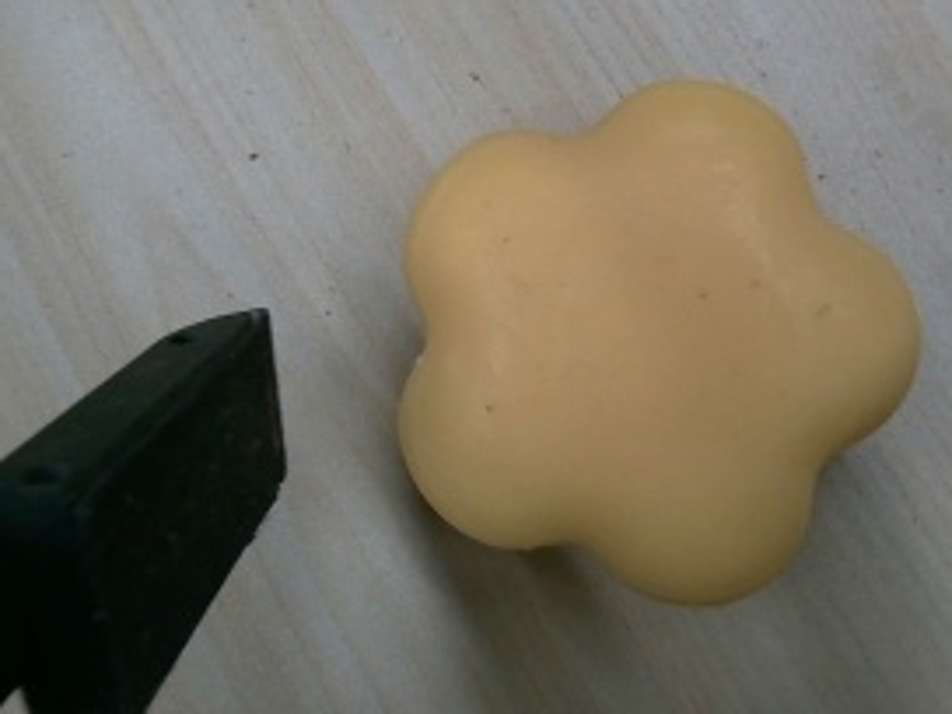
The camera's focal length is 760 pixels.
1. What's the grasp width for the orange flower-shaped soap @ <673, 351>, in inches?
2.2 in
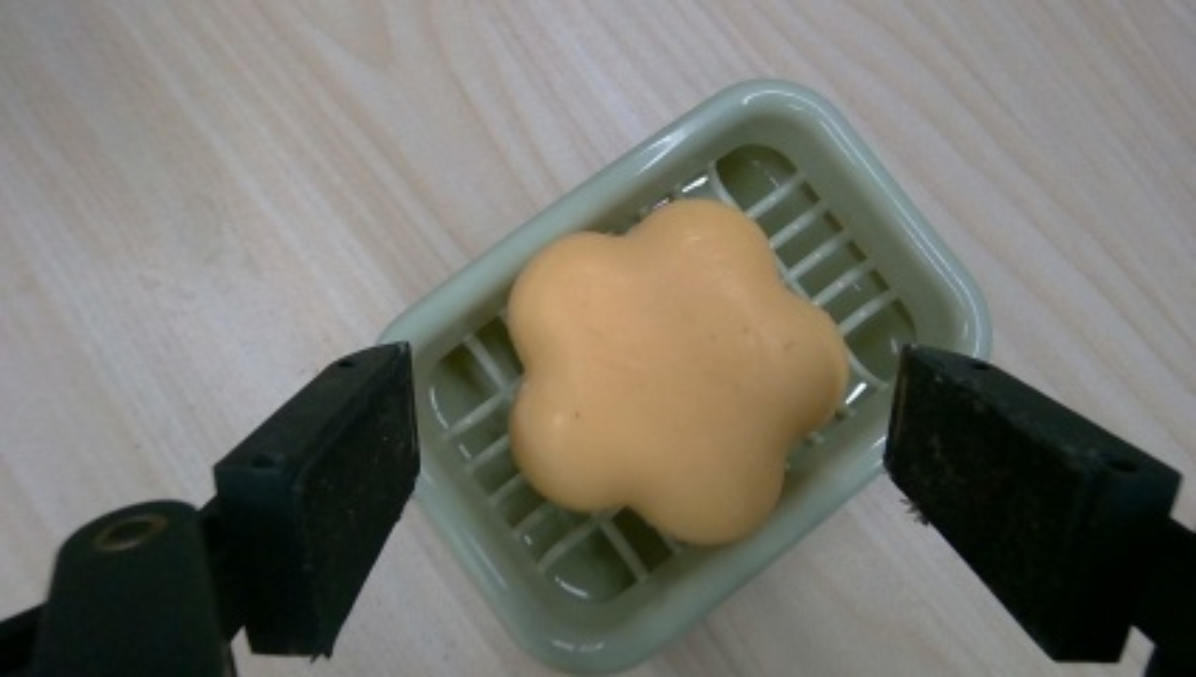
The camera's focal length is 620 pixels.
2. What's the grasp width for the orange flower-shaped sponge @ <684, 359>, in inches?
2.3 in
